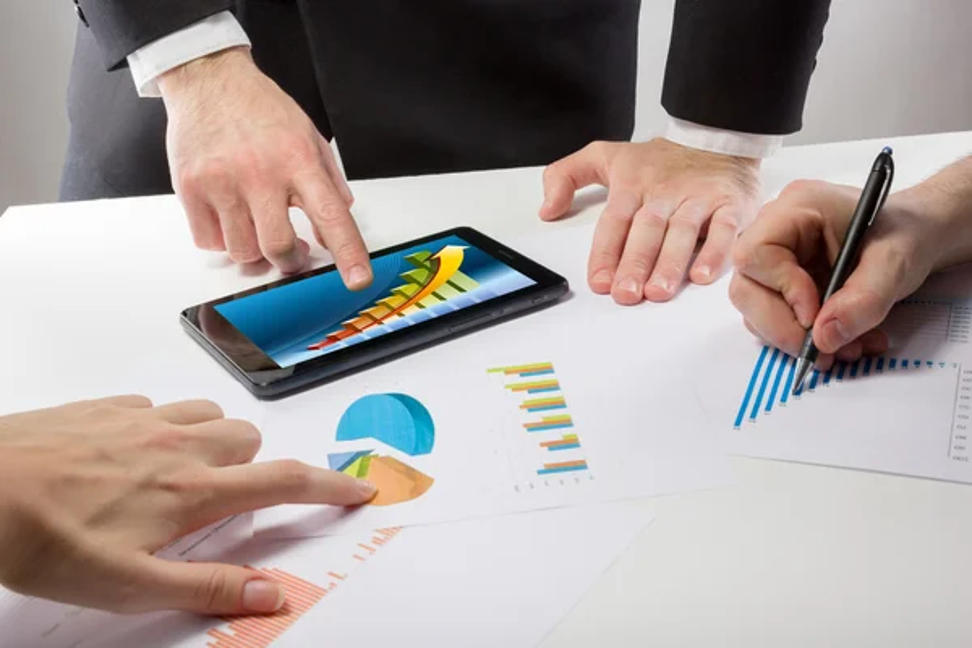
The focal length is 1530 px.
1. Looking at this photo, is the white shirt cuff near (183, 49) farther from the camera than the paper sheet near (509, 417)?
Yes.
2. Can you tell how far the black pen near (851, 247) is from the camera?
79.2cm.
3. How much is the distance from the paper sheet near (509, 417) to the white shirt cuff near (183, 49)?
40.8cm.
